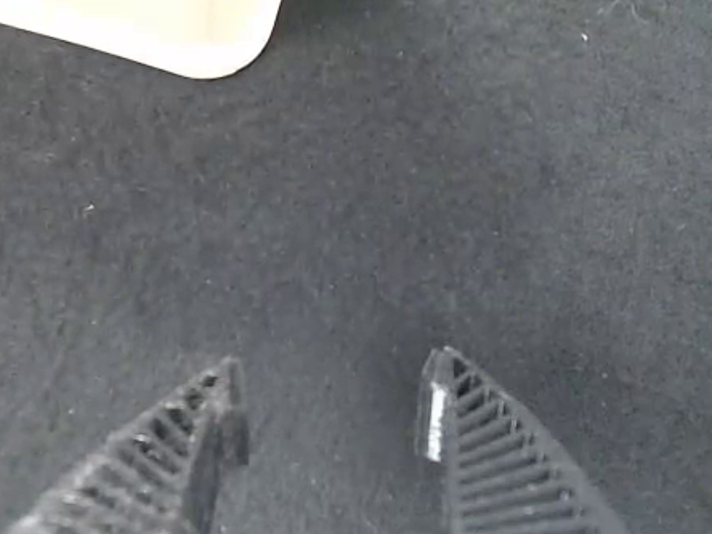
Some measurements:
1. How far into the scene is point (366, 217), counting from the camera?
Options: 37mm | 65mm | 111mm | 192mm
192mm
2. Tell me the distance from the viewpoint to point (603, 105).
Options: 137mm | 302mm | 204mm
204mm
3. Please determine how far apart point (406, 230) and point (275, 7) are.
Options: 41mm | 70mm
70mm
4. camera to point (675, 84) distance pls
Options: 447mm | 207mm | 967mm
207mm
5. Find the distance between point (536, 353) and the camera.
Options: 189mm | 94mm
189mm
6. Estimate the true distance between point (536, 353) and point (627, 339).
Options: 12mm | 24mm
24mm
